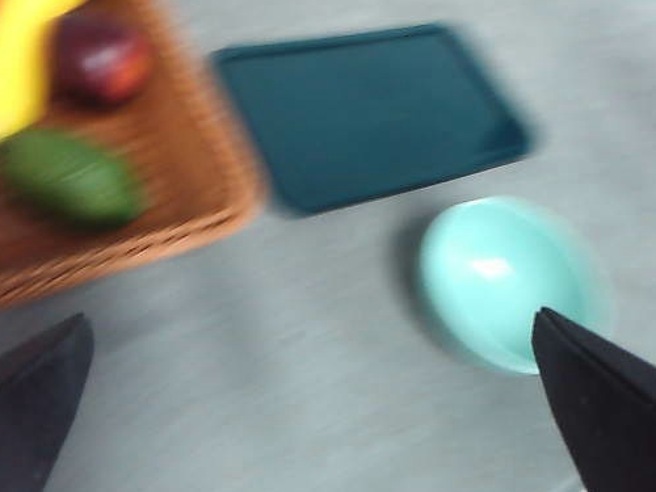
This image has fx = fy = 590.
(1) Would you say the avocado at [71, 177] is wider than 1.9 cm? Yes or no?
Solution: yes
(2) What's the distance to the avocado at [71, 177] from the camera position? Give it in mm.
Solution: 336 mm
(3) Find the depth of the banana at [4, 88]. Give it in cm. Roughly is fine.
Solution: 37 cm
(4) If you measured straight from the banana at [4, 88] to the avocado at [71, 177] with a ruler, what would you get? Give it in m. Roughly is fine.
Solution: 0.08 m
